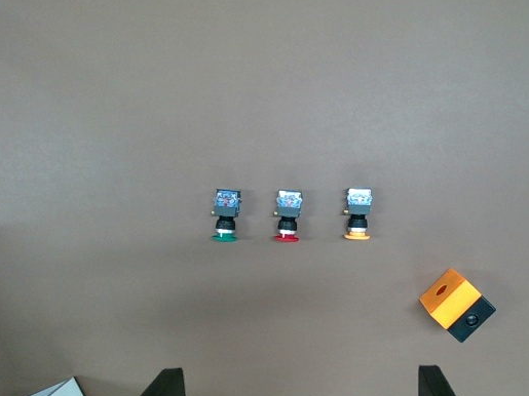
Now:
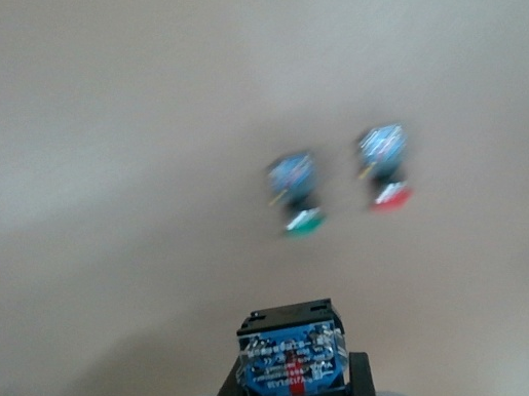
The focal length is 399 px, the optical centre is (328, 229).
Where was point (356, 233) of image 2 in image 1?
[259, 256]
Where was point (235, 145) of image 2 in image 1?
[198, 172]
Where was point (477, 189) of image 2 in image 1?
[346, 251]
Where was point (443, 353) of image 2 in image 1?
[298, 368]
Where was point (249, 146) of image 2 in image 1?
[206, 176]
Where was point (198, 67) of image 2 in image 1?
[192, 119]
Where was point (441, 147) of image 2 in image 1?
[329, 215]
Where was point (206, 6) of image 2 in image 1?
[209, 88]
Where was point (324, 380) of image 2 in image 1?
moved
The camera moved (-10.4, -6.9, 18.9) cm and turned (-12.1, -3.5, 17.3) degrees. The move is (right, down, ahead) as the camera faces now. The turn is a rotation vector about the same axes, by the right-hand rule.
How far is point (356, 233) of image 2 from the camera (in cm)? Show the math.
In image 1: (259, 256)
Lens distortion: small
Corrected for the turn = (259, 256) rotated by (12.1, 3.5, -17.3) degrees = (282, 188)
Parallax in x = 282 - 356 = -74 px
Pixels from centre = 282 - 328 = -46 px
Depth = (focal length · move right - pixels from centre · move ahead) / parallax = (399 · (-10.4) - (-46) · 18.9) / (-74) = (-4149.6 - (-869.4)) / (-74) = -3280.2 / (-74) = 44.3 cm
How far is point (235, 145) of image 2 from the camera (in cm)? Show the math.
In image 1: (198, 172)
Lens distortion: small
Corrected for the turn = (198, 172) rotated by (12.1, 3.5, -17.3) degrees = (195, 125)
Parallax in x = 195 - 235 = -40 px
Pixels from centre = 195 - 328 = -133 px
Depth = (focal length · move right - pixels from centre · move ahead) / parallax = (399 · (-10.4) - (-133) · 18.9) / (-40) = (-4149.6 - (-2513.7)) / (-40) = -1635.9 / (-40) = 40.9 cm
